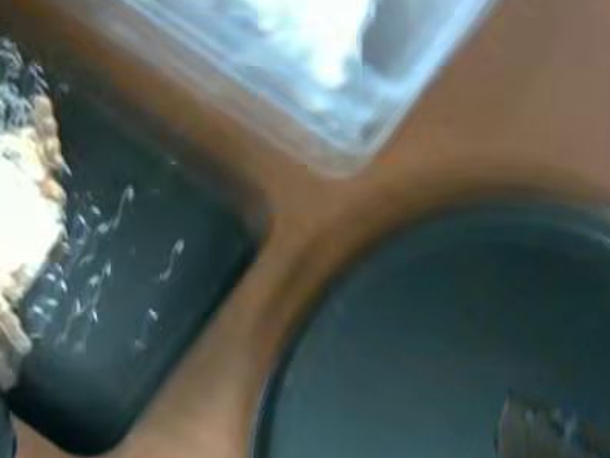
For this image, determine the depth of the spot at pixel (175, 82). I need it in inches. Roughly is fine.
The depth is 13 inches.

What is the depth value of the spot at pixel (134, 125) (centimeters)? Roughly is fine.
I'd say 33 centimeters.

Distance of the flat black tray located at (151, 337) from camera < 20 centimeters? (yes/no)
no

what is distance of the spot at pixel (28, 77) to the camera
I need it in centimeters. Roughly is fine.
Around 32 centimeters.

